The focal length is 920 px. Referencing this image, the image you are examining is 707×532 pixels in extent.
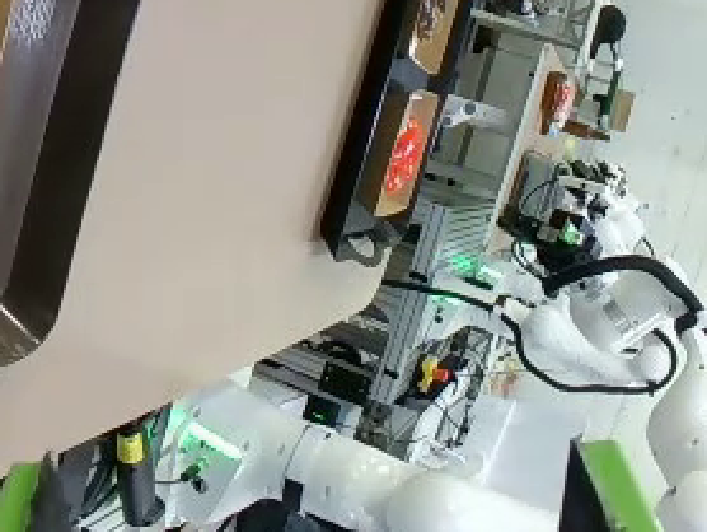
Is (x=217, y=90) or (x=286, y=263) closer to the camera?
(x=217, y=90)

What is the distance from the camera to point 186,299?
70.8 cm

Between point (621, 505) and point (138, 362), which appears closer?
point (621, 505)

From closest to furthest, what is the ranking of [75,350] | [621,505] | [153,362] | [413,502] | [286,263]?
[621,505], [75,350], [153,362], [286,263], [413,502]

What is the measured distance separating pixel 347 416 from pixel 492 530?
186.7cm

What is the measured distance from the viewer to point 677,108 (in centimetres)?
483.9

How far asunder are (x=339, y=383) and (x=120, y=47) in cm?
238.3

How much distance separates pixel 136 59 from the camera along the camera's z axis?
52.4 centimetres

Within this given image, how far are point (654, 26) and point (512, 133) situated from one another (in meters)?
2.576

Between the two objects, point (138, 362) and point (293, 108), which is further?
point (293, 108)

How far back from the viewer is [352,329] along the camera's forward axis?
2761 mm

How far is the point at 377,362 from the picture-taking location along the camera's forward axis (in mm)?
2674

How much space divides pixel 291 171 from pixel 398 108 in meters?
0.187

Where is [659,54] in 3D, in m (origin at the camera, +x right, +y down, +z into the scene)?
(1.700, -1.131, 4.786)

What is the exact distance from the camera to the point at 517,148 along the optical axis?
2.553 meters

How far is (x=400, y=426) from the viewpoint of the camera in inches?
115.01

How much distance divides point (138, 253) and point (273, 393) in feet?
7.102

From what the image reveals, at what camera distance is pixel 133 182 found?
573 millimetres

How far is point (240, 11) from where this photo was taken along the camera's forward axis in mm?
625

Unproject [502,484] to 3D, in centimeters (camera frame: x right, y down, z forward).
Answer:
(45.1, 66.5, 271.7)

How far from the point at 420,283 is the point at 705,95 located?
2.972m

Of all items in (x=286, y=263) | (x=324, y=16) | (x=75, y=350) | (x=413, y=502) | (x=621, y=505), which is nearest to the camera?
(x=621, y=505)

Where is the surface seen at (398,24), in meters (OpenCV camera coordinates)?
(0.046, -0.241, 0.899)
